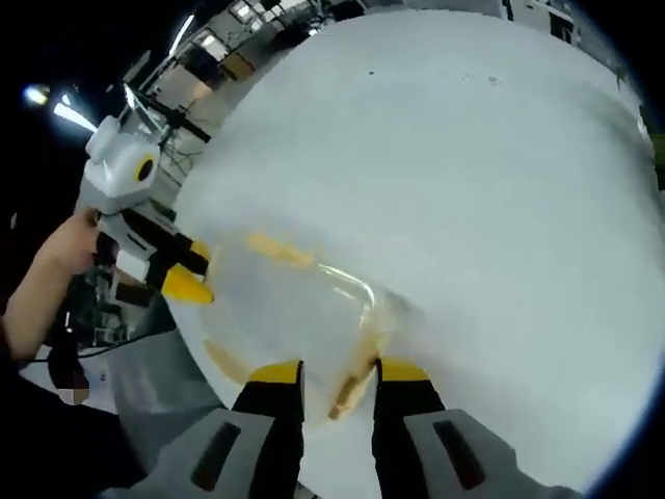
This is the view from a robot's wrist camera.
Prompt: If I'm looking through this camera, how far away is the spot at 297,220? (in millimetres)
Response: 262mm

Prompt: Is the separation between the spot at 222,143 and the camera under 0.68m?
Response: Yes

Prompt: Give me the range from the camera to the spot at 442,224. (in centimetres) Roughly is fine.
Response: 18cm

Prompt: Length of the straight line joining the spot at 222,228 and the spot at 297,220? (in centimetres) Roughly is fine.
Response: 17cm

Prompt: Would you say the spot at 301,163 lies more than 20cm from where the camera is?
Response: Yes

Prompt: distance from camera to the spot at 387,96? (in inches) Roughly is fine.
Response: 10in

